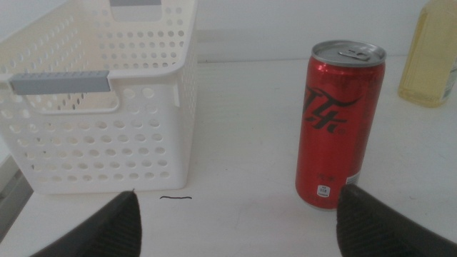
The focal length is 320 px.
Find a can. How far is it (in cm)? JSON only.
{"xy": [340, 132], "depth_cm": 24.8}
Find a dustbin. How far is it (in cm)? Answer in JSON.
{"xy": [100, 135], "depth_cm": 27.3}
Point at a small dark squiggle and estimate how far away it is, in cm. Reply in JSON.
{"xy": [176, 198], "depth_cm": 32.3}
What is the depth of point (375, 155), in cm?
36.6
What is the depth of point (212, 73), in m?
0.565
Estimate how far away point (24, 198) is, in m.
0.334
